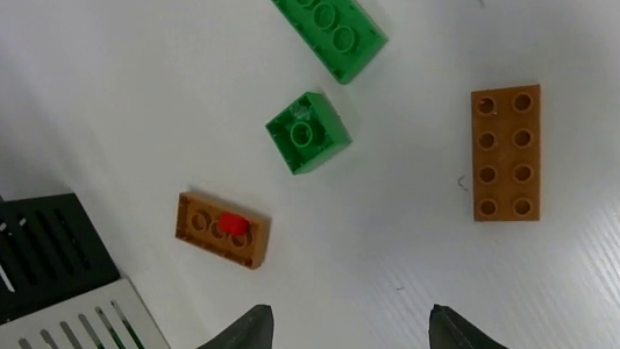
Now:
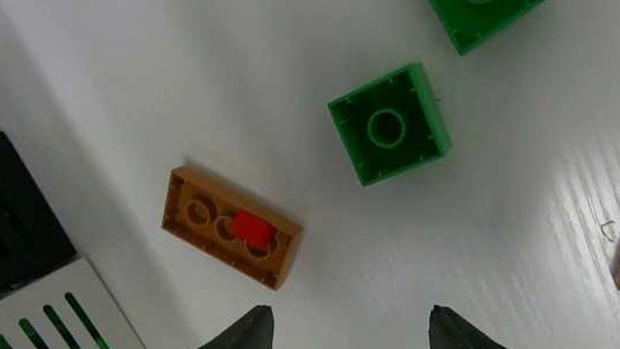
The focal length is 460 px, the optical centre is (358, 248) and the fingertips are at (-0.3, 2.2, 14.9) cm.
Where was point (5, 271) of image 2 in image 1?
[70, 283]
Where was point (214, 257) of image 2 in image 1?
[211, 252]
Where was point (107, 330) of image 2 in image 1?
[139, 330]
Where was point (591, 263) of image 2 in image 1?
[456, 207]
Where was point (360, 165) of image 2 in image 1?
[289, 161]
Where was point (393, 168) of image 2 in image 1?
[309, 158]
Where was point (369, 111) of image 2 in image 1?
[290, 125]
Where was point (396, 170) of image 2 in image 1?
[310, 159]
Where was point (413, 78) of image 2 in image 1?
[311, 99]
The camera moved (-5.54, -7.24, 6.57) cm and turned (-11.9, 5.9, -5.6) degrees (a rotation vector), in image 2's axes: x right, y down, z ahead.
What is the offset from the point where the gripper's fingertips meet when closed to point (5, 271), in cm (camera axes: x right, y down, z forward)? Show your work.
Match in image 1: (70, 283)
Lens distortion: small
Corrected for the turn = (70, 283) rotated by (11.9, -5.9, 5.6) degrees = (-3, 153)
Shift in y = 153 − 271 = -118 px
Pixels from centre = 153 − 248 = -95 px
Depth = (focal length × move down − pixels from centre × move ahead) / shift = (460 × (-7.24) − (-95) × 6.57) / (-118) = (-3330.4 − (-624.15)) / (-118) = -2706.25 / (-118) = 22.9 cm
Right of the camera ≈ -17.9 cm
Down from the camera ≈ 1.2 cm
Offset = (right, down, depth) − fingertips = (-17.9, 1.2, 22.9) − (-0.3, 2.2, 14.9) = (-17.6, -1.0, 8.0) cm
Between the fingers? no
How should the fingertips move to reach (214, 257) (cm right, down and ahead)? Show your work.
Match in image 1: (211, 252)
Lens distortion: small
Corrected for the turn = (211, 252) rotated by (11.9, -5.9, 5.6) degrees = (158, 136)
Shift in y = 136 − 257 = -121 px
Pixels from centre = 136 − 248 = -112 px
Depth = (focal length × move down − pixels from centre × move ahead) / shift = (460 × (-7.24) − (-112) × 6.57) / (-121) = (-3330.4 − (-735.84)) / (-121) = -2594.56 / (-121) = 21.4 cm
Right of the camera = (x − centre x) × depth / focal length = (214 − 358) × 21.4 / 460 = -6.7 cm
Down from the camera = (y − centre y) × depth / focal length = (257 − 248) × 21.4 / 460 = 0.4 cm
Offset = (right, down, depth) − fingertips = (-6.7, 0.4, 21.4) − (-0.3, 2.2, 14.9) = (-6.4, -1.8, 6.5) cm
Between the fingers? no
